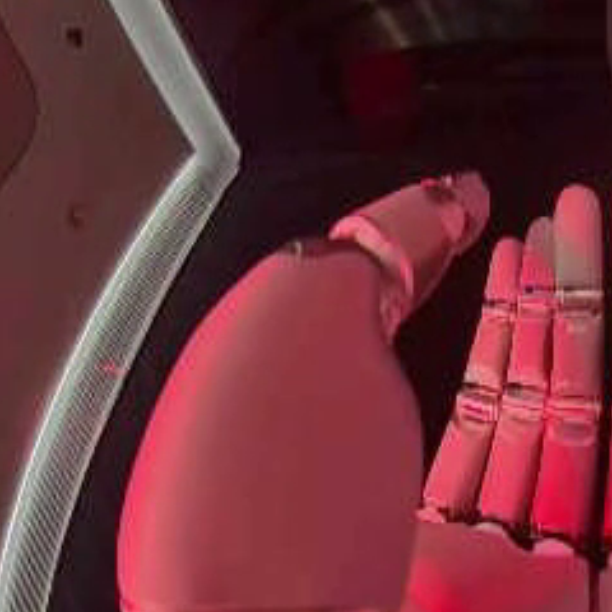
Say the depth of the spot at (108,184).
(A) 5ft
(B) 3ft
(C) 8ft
A
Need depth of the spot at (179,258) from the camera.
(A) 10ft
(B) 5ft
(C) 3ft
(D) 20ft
B
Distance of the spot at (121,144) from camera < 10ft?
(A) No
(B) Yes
B
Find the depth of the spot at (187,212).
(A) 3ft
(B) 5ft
B
